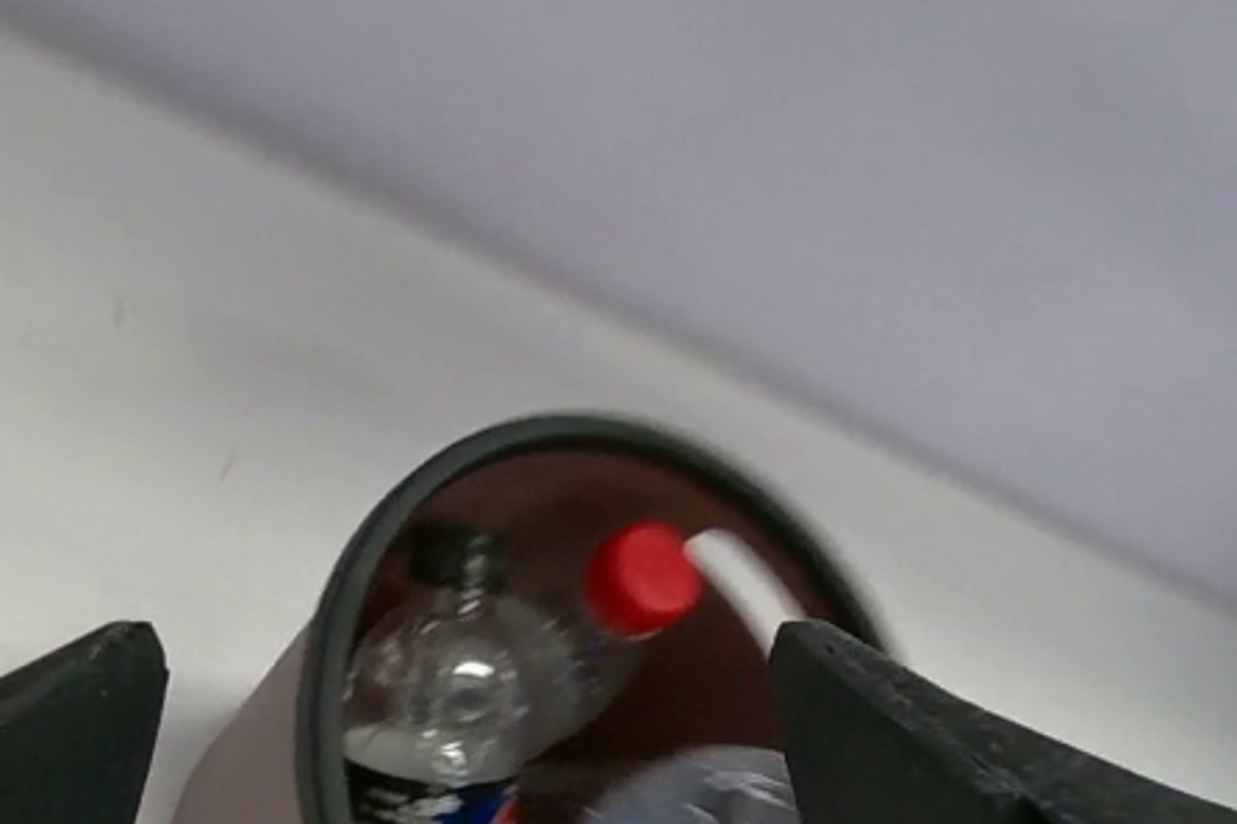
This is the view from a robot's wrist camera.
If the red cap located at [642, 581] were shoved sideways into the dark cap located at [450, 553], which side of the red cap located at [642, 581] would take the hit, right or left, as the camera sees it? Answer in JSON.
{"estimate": "left"}
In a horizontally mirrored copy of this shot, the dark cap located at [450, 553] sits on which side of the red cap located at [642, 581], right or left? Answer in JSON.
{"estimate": "right"}
